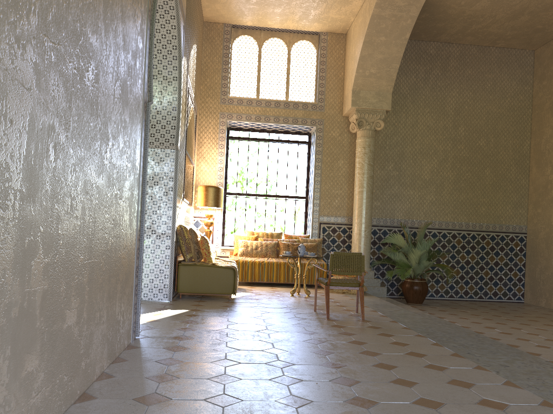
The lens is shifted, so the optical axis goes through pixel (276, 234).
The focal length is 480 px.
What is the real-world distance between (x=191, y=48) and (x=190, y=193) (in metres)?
3.94

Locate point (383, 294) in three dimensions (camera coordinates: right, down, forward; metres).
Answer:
(3.13, 1.76, 13.94)

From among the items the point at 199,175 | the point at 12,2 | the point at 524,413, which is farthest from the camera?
the point at 199,175

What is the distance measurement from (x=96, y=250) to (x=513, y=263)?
583 inches

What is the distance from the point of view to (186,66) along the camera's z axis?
10666 millimetres

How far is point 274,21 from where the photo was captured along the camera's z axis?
574 inches

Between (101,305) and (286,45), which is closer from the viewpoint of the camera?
(101,305)

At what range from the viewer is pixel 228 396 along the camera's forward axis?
4.17 metres

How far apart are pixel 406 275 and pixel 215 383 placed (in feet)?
30.4

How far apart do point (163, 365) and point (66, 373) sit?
5.03ft

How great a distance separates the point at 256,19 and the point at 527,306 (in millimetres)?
12131

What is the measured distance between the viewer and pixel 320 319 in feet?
27.6

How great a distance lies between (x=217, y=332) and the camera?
6890 mm

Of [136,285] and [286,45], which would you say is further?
[286,45]

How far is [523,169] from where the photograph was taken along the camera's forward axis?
15.7 m

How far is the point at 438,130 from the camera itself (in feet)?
50.7

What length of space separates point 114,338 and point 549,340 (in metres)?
8.37

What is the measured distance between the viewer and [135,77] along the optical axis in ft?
18.1

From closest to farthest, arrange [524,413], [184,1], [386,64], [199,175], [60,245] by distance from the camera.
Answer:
[60,245] → [524,413] → [184,1] → [386,64] → [199,175]

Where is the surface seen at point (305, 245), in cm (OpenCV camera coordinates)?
(88, 36, 1431)

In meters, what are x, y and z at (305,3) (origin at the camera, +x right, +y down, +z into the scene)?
(0.81, -6.43, 13.34)

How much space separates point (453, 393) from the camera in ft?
15.0

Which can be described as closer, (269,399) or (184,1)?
(269,399)
